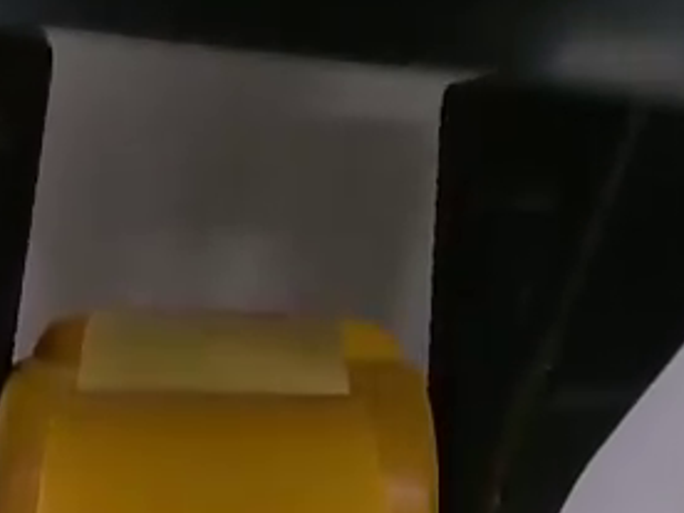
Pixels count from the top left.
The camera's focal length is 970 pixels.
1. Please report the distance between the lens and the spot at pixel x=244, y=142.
About 16.1 cm.
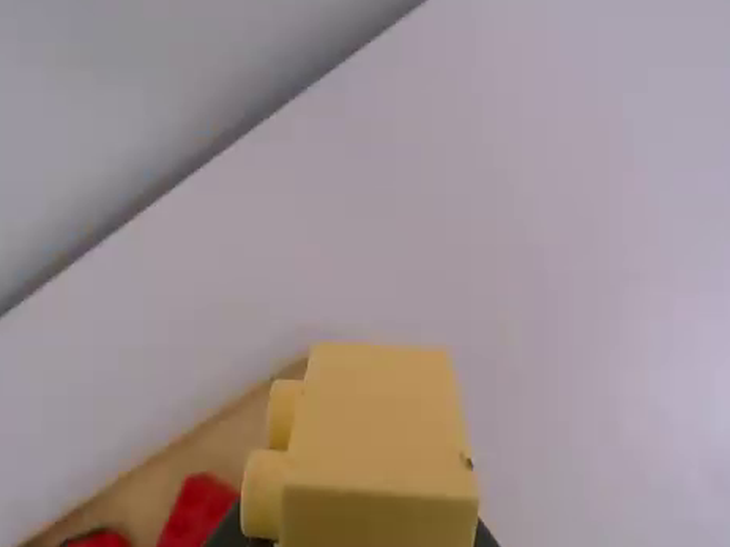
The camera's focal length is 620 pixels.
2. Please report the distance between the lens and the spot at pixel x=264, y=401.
About 31.7 cm.
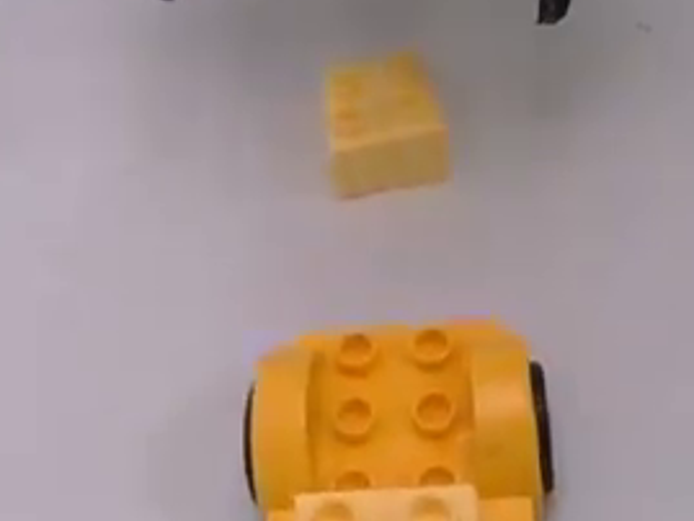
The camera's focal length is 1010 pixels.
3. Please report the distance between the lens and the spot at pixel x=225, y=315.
About 25.7 cm.
